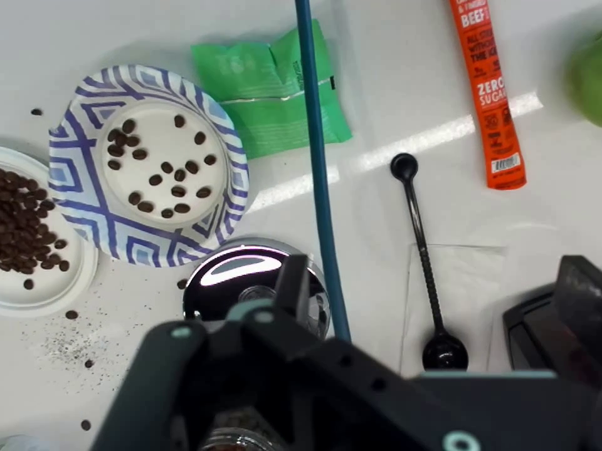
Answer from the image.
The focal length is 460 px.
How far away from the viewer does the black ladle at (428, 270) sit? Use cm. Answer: 39.2 centimetres
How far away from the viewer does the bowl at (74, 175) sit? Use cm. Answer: 34.6 centimetres
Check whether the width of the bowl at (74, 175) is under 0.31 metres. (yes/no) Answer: yes
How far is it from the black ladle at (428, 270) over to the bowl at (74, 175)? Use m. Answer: 0.288 metres
